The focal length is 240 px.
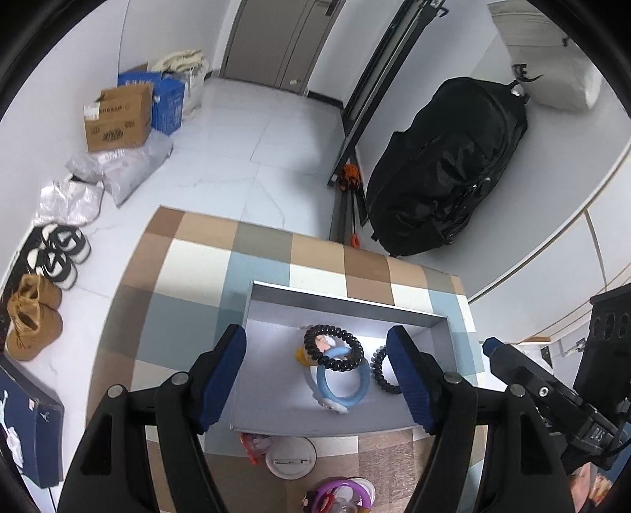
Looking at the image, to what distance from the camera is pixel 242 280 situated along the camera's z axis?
0.222m

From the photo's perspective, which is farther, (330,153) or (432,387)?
(330,153)

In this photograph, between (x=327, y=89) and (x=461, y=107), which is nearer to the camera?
(x=461, y=107)

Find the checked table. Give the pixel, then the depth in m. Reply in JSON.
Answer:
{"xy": [189, 268], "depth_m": 0.206}

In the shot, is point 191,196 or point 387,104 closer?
point 191,196

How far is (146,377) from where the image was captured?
0.461 feet

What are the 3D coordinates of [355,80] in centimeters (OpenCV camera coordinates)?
(36.3, -170.6, 169.3)

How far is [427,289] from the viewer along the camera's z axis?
12.10 inches

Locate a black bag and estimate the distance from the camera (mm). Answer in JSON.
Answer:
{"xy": [446, 170], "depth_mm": 362}

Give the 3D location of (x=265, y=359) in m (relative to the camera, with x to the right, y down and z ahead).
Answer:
(-0.041, 0.074, 0.188)

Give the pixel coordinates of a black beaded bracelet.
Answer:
(333, 347)

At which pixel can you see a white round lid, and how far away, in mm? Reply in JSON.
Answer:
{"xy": [291, 458], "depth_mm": 146}

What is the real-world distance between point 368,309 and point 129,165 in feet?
2.983

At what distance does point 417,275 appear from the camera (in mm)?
314

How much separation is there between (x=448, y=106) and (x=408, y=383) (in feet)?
1.647

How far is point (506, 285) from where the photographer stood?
1.270ft

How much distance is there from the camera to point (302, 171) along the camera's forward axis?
1099 millimetres

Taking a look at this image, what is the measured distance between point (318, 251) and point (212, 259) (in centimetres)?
11.7

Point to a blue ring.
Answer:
[343, 385]

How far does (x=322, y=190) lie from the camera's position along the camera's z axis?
106.3cm

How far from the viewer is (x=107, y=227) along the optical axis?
58.5cm

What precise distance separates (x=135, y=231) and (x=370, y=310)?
0.783 meters

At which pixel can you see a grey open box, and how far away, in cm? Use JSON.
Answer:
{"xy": [347, 302], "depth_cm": 17.8}
